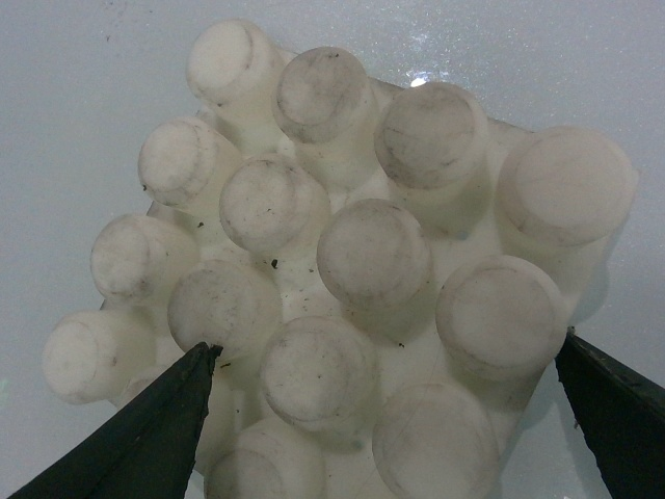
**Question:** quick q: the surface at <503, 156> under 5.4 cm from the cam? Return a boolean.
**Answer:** False

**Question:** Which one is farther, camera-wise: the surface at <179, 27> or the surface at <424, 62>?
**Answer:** The surface at <179, 27>

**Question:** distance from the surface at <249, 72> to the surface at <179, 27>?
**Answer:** 7.1 cm

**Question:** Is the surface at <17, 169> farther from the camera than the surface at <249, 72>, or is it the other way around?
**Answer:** The surface at <17, 169>

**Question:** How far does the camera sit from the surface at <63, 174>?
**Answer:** 16.8 cm

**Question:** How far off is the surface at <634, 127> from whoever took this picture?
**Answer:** 10.8 cm

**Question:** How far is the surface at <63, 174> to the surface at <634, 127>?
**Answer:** 19.9 cm

